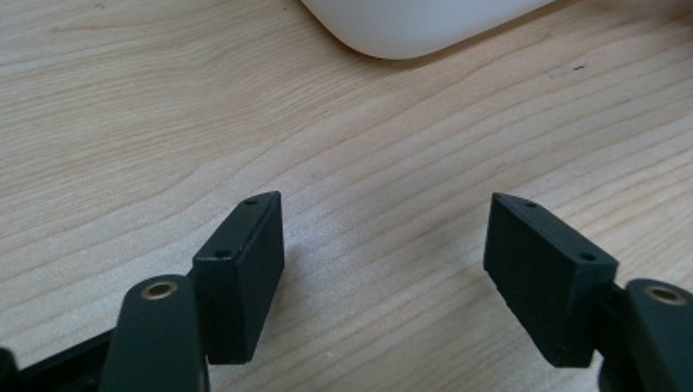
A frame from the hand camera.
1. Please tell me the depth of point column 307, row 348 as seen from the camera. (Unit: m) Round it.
About 0.10 m.
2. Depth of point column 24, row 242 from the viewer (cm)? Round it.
Looks like 11 cm.
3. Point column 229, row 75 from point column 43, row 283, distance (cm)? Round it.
Somewhere around 9 cm.
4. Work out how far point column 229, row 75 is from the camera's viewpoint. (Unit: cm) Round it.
14 cm or so.
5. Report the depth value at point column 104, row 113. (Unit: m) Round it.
It's 0.14 m away.
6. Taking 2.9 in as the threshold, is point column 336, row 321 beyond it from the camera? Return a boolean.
true
